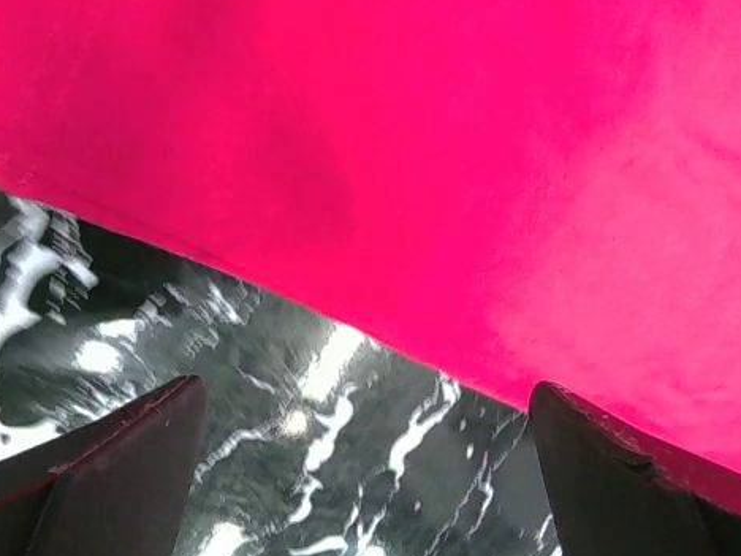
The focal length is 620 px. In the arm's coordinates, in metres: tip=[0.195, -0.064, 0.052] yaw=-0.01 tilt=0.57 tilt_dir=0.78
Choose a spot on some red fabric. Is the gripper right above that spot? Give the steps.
Red fabric: pixel (570, 160)
Spot straight below the gripper: (306, 319)
Error right in the image ~ 0.090 m
Error up in the image ~ 0.041 m
Image right, in the arm's axes = (cos(yaw), sin(yaw)) = (cos(-0.01), sin(-0.01)) = (1.000, -0.010)
Image up, in the arm's axes = (-sin(yaw), cos(yaw)) = (0.010, 1.000)
Move = error right * image right + error up * image up = 0.090 * (1.000, -0.010) + 0.041 * (0.010, 1.000) = (0.090, 0.040) m
Target = tip + move = (0.195, -0.064) + (0.090, 0.040) = (0.285, -0.024) m
Length of the move = sqrt(0.090**2 + 0.040**2) = 0.098 m
Lined up (within 0.02 m)? 0.098 >= 0.02, so no
